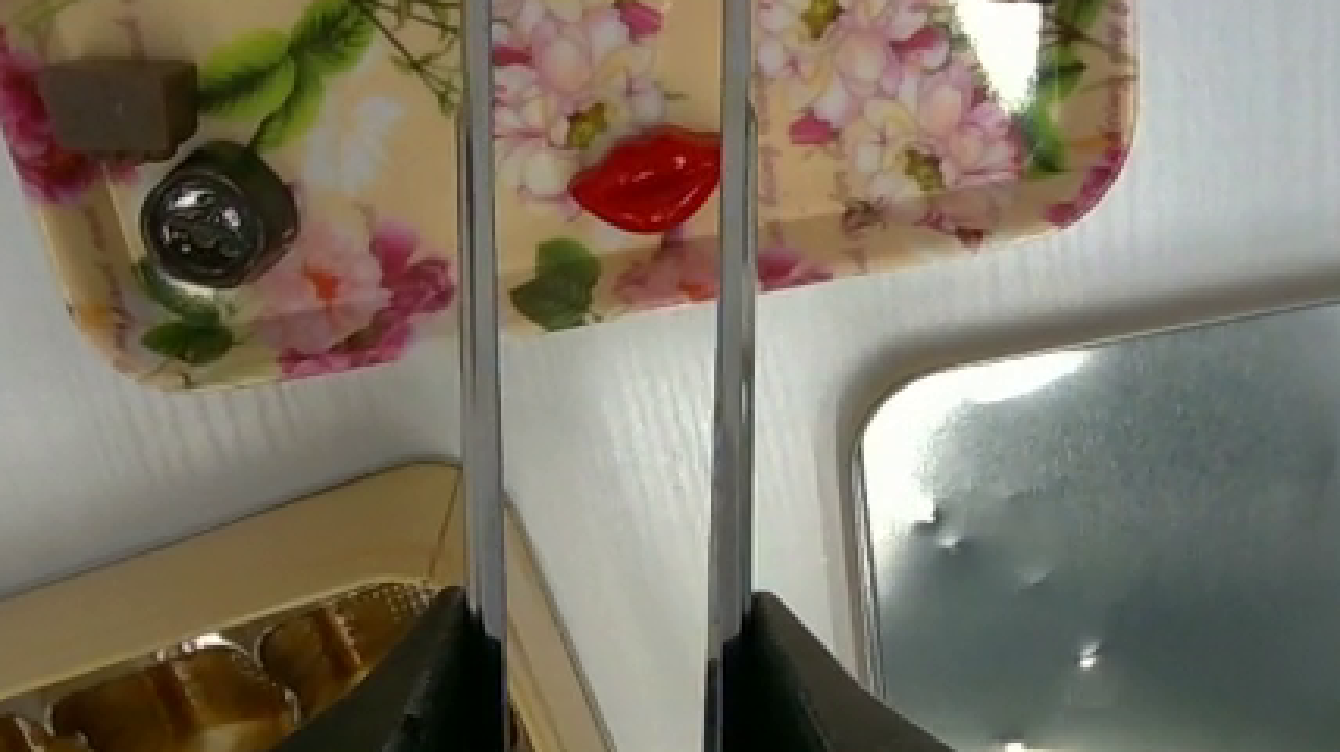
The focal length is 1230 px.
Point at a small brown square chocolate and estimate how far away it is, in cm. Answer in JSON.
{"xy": [114, 104], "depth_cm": 22.3}
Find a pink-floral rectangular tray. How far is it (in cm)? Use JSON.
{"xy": [940, 120], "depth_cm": 24.7}
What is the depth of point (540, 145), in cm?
24.6
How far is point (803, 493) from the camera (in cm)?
27.8
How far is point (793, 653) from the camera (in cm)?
12.2
